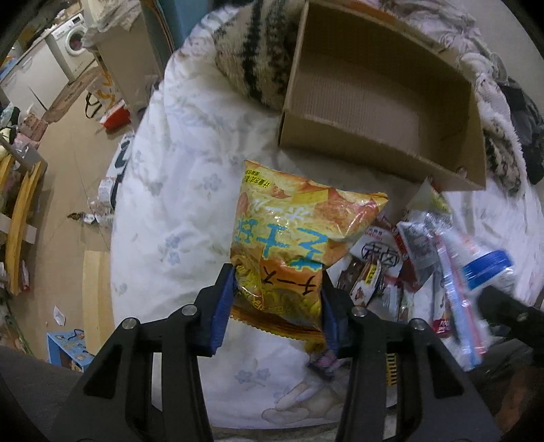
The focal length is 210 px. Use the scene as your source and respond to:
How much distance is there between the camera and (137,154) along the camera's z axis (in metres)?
0.244

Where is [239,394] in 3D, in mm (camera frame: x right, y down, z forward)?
(-33, 172, 148)

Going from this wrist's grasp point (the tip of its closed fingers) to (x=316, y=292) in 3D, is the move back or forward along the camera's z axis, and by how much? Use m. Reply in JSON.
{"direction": "back", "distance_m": 0.040}

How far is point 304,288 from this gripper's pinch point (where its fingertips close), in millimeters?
43

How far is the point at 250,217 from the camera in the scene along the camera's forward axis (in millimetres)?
104

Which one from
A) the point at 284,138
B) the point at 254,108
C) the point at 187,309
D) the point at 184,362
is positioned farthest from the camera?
the point at 254,108

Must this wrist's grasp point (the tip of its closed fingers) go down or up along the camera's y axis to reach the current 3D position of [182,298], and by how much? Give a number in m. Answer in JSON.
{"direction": "down", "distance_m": 0.044}

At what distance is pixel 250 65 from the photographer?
226mm

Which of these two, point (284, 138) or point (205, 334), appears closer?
point (205, 334)

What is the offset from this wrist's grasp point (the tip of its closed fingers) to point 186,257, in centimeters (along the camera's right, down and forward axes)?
(-8.7, 0.5, 6.5)

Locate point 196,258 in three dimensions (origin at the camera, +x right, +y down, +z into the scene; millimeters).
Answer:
(-77, 40, 196)

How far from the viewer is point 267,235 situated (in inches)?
3.81

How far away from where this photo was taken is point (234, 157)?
9.37 inches

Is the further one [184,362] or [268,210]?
[268,210]

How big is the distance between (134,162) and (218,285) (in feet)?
0.818

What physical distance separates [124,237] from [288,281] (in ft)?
0.689

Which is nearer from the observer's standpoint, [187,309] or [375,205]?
[187,309]

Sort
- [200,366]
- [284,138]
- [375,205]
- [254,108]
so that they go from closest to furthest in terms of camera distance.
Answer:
[375,205] < [200,366] < [284,138] < [254,108]

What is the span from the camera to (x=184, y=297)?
0.182 m

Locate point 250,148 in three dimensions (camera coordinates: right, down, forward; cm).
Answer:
(-2.8, -8.5, 24.3)

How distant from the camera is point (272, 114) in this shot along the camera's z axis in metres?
0.264

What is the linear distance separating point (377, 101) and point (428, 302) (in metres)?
0.294

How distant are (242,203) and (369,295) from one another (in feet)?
0.466

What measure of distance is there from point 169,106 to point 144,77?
59.5 cm

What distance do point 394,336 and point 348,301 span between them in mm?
28

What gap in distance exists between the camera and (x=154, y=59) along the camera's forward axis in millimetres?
357

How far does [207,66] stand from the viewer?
302 mm
